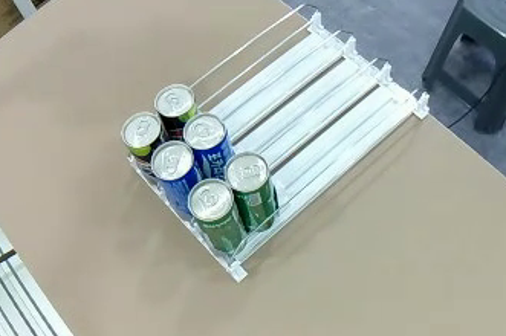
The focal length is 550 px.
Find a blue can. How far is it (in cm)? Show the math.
Position in the image: (173, 162)
Edge pixels: (161, 184), (198, 173)
Size in the image = sqrt((198 - 161)**2 + (184 - 173)**2) = 39 px
Physical size ~ 4.5 cm
Distance from the camera = focal length * physical size / size in the image = 550 * 4.5 / 39 = 63.5 cm
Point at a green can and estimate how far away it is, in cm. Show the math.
Position in the image: (248, 171)
Edge pixels: (234, 196), (273, 185)
Size in the image = sqrt((273 - 234)**2 + (196 - 185)**2) = 41 px
Physical size ~ 4.6 cm
Distance from the camera = focal length * physical size / size in the image = 550 * 4.6 / 41 = 61.7 cm
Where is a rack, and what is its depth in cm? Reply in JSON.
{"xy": [318, 106], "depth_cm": 80.8}
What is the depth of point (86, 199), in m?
0.769
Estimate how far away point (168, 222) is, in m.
0.751
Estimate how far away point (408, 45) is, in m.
1.976
